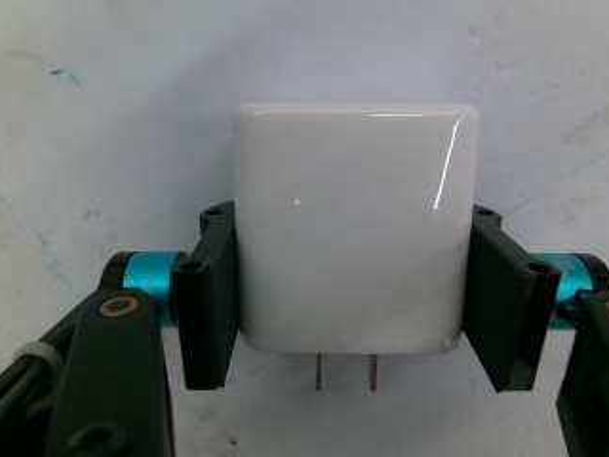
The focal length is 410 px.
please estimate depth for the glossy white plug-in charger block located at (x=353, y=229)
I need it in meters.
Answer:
Roughly 0.070 m
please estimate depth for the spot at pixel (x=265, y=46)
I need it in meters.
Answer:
Roughly 0.095 m
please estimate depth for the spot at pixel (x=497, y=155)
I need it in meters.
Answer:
Roughly 0.098 m
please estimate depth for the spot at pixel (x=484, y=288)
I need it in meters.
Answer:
Roughly 0.071 m
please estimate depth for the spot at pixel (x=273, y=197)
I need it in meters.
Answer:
Roughly 0.070 m
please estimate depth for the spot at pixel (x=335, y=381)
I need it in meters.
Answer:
Roughly 0.114 m
